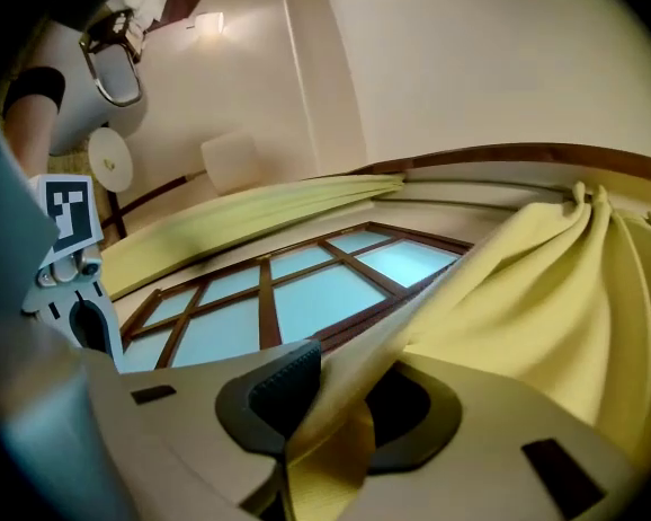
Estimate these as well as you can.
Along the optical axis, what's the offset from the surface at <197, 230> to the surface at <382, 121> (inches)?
It's 21.9 inches farther away.
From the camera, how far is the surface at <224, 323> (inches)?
14.8 inches.
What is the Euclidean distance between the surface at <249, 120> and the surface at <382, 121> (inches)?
Estimated: 46.8 inches.
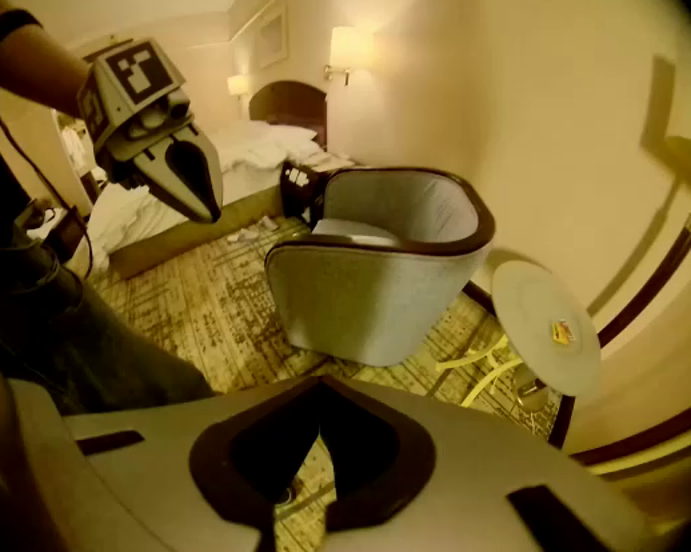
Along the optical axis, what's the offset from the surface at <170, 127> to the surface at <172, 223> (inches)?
It's 40.2 inches farther away.
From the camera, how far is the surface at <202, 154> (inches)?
6.6 inches.
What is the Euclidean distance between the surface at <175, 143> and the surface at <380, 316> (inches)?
Estimated: 23.5 inches.
